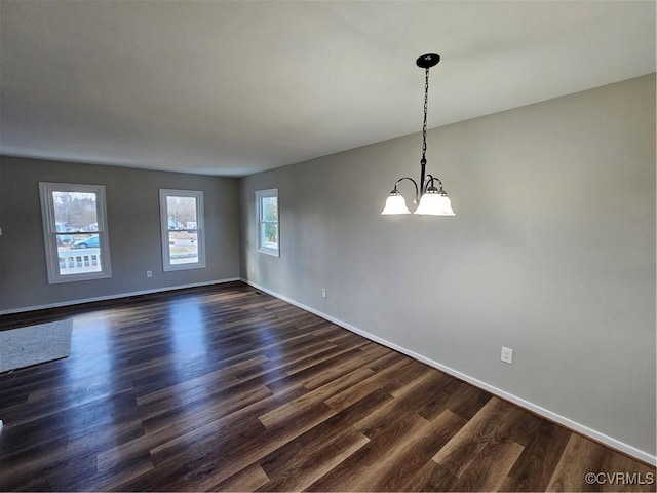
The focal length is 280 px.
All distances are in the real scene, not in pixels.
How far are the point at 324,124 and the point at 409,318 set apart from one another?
2162 millimetres

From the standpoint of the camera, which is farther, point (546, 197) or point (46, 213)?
point (46, 213)

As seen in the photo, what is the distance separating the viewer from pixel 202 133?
2877 mm

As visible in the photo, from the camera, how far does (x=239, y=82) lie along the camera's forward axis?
1810mm

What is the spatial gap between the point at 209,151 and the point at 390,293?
9.53 ft

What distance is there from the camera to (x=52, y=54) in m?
1.49

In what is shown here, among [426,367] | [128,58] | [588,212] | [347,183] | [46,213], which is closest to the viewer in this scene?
[128,58]

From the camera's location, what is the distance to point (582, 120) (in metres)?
1.90

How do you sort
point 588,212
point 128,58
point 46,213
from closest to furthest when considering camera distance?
point 128,58
point 588,212
point 46,213

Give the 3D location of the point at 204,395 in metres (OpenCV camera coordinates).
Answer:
(-1.04, 1.25, 2.36)

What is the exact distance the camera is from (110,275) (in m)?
4.98

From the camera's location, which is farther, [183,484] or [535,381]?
[535,381]

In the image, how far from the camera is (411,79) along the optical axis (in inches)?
69.7

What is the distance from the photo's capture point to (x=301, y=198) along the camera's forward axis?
14.5 feet

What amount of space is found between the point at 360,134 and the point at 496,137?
1229mm

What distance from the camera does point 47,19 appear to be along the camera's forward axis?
4.00ft

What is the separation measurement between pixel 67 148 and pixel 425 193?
436 cm

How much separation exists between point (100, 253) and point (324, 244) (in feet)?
13.1

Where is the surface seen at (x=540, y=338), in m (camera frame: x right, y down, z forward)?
(1.62, 0.70, 2.16)

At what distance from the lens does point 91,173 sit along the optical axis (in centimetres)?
467

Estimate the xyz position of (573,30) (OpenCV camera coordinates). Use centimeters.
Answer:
(114, -100, 131)

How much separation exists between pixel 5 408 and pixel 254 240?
407 cm

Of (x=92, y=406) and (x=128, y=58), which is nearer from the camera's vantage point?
(x=128, y=58)
